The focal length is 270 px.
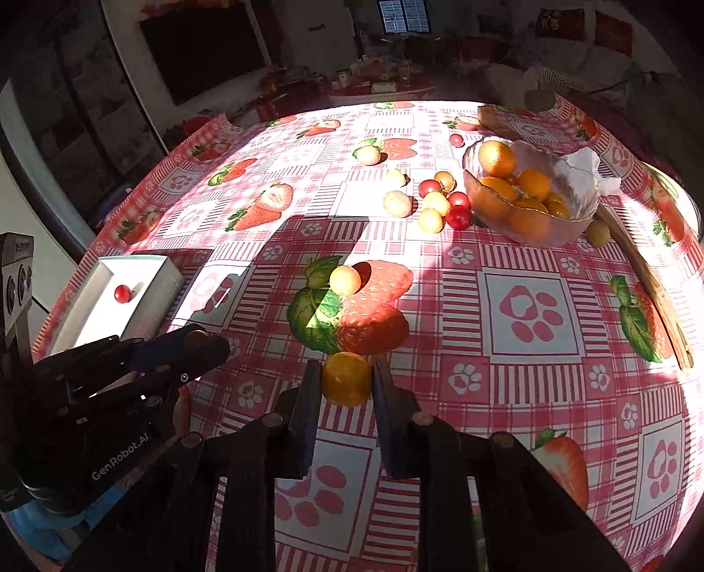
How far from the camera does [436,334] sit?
0.504 ft

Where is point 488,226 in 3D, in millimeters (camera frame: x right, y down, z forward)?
(114, -59, 189)

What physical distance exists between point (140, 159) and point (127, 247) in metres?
1.67

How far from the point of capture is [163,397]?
9.5 centimetres

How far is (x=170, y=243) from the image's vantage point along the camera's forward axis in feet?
0.95

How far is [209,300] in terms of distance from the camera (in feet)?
0.69

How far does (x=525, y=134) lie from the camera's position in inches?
11.61

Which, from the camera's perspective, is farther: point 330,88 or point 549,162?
point 330,88

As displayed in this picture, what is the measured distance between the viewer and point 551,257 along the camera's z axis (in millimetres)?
165

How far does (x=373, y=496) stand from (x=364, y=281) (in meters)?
0.14

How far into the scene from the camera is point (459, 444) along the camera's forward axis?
62 mm

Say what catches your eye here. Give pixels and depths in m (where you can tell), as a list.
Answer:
- little orange fruit (346,378): 0.109 m
- glass bowl (568,228)

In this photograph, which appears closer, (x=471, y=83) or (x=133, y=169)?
(x=133, y=169)

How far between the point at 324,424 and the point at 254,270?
0.462ft

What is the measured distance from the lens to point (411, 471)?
0.206ft

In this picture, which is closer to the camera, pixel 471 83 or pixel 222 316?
pixel 222 316

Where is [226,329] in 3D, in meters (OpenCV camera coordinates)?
(-0.089, 0.022, 0.189)

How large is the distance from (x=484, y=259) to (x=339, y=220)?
0.418ft
